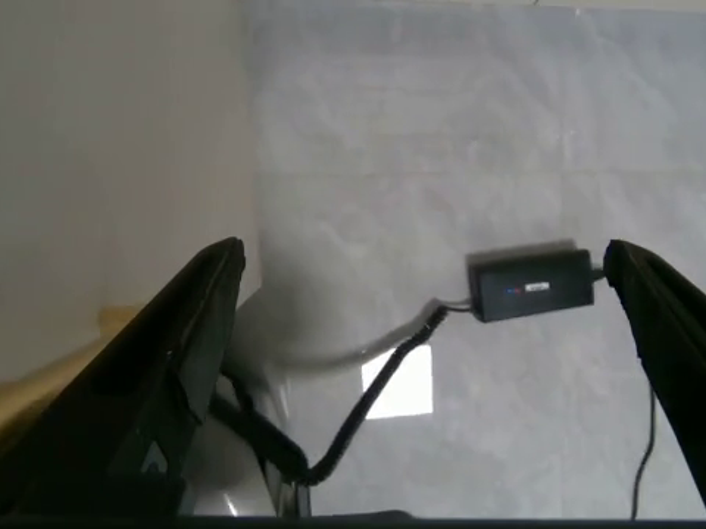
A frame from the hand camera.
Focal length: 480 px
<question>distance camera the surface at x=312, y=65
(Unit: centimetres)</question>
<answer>Roughly 77.4 cm.</answer>
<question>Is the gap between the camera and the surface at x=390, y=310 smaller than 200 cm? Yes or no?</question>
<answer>Yes.</answer>
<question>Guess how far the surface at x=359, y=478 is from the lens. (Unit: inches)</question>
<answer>Roughly 34.4 in.</answer>
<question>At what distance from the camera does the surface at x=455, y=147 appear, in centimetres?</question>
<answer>Roughly 81.8 cm.</answer>
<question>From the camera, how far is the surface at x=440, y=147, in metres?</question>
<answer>Roughly 0.817 m.</answer>
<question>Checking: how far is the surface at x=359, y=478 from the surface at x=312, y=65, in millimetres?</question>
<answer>Roughly 717 mm.</answer>
